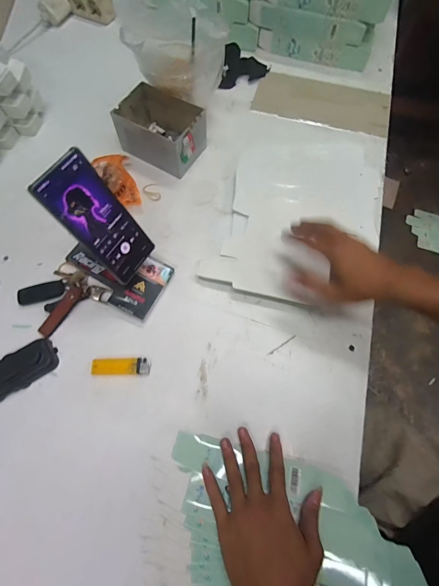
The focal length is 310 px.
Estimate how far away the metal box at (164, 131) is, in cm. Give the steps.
Opposite edges: (114, 108), (202, 152)
True size across the view ≈ 18.2 cm
Apparent size = √((202 - 114)² + (152 - 108)²) = 98 px
Distance = focal length × true size / apparent size = 310 × 18.2 / 98 = 57.6 cm
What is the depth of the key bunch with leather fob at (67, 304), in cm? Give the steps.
Opposite edges: (42, 337), (109, 289)
True size across the view ≈ 12.8 cm
Apparent size = √((109 - 42)² + (337 - 289)²) = 82 px
Distance = focal length × true size / apparent size = 310 × 12.8 / 82 = 48.4 cm
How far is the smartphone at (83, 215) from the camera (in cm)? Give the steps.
Opposite edges: (50, 167), (144, 261)
True size across the view ≈ 16.8 cm
Apparent size = √((144 - 50)² + (261 - 167)²) = 133 px
Distance = focal length × true size / apparent size = 310 × 16.8 / 133 = 39.2 cm
